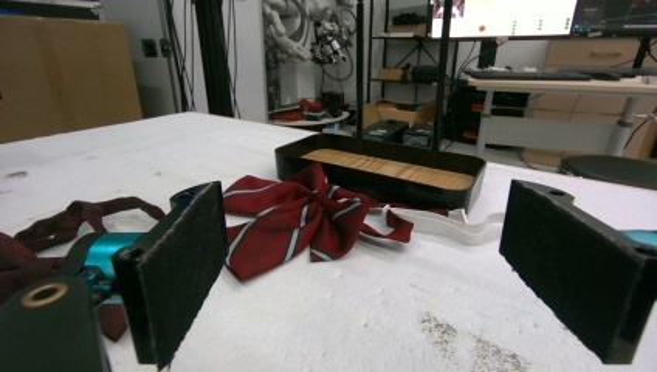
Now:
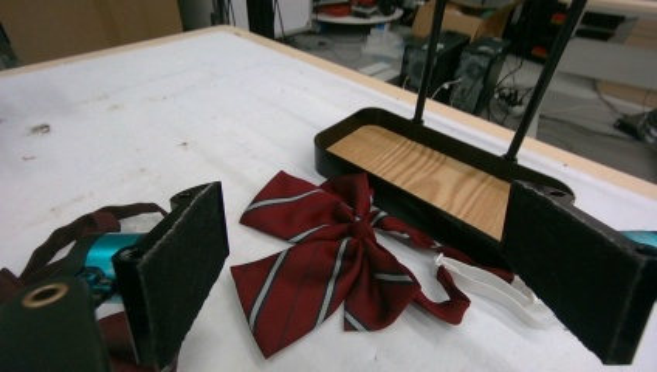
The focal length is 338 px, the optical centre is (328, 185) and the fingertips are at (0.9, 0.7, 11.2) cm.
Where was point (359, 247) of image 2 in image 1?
[319, 208]
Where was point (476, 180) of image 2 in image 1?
[414, 169]
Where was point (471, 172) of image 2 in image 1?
[408, 166]
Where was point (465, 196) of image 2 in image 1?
[408, 174]
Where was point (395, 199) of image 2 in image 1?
[347, 179]
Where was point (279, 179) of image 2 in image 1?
[246, 179]
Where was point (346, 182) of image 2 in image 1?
[303, 172]
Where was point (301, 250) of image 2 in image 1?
[267, 218]
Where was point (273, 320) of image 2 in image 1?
[246, 258]
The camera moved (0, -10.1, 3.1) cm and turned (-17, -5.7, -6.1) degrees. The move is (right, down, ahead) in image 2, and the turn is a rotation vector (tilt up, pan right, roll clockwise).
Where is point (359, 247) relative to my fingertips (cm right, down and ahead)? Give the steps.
Match in image 1: (319, 208)
Lens distortion: small
With the camera's turn undone = (319, 208) rotated by (17, 5.7, 6.1) degrees = (356, 107)
Disparity in y = 107 - 247 = -140 px
Pixels from centre = 107 - 185 = -78 px
Depth = (focal length * move down - pixels from centre * move ahead) / disparity = (338 * (-10.1) - (-78) * 3.1) / (-140) = (-3413.8 - (-241.8)) / (-140) = -3172 / (-140) = 22.7 cm
Right of the camera = (x - centre x) * depth / focal length = (359 - 328) * 22.7 / 338 = 2.1 cm
Down from the camera = (y - centre y) * depth / focal length = (247 - 185) * 22.7 / 338 = 4.2 cm
From the fingertips = (right, down, depth) - fingertips = (2.1, 4.2, 22.7) - (0.9, 0.7, 11.2) = (1.2, 3.5, 11.5) cm
Between the fingers? no
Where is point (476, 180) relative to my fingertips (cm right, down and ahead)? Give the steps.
Match in image 1: (414, 169)
Lens distortion: small
With the camera's turn undone = (414, 169) rotated by (17, 5.7, 6.1) degrees = (464, 74)
Disparity in y = 74 - 180 = -106 px
Pixels from centre = 74 - 185 = -111 px
Depth = (focal length * move down - pixels from centre * move ahead) / disparity = (338 * (-10.1) - (-111) * 3.1) / (-106) = (-3413.8 - (-344.1)) / (-106) = -3069.7 / (-106) = 29.0 cm
Right of the camera = (x - centre x) * depth / focal length = (476 - 328) * 29.0 / 338 = 12.7 cm
Down from the camera = (y - centre y) * depth / focal length = (180 - 185) * 29.0 / 338 = -0.4 cm
From the fingertips = (right, down, depth) - fingertips = (12.7, -0.4, 29.0) - (0.9, 0.7, 11.2) = (11.8, -1.1, 17.8) cm
Between the fingers? no
